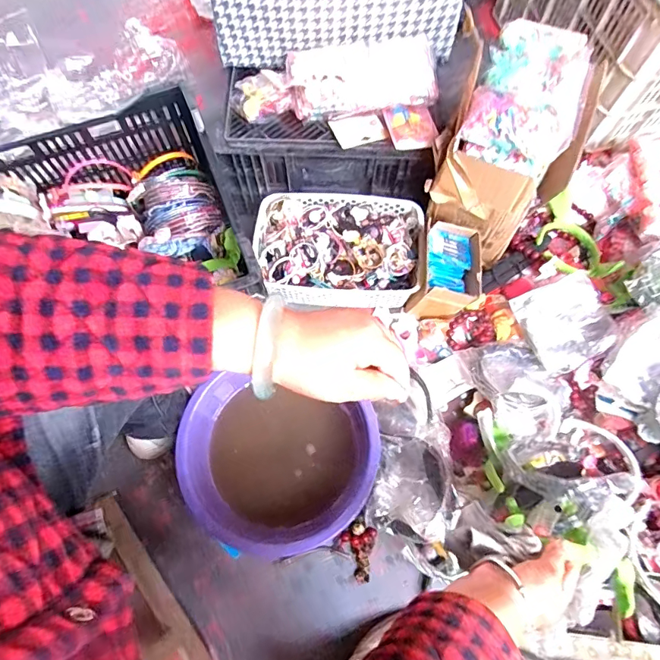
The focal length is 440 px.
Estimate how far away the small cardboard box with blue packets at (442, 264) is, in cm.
77.3
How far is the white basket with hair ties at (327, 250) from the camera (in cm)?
80.5
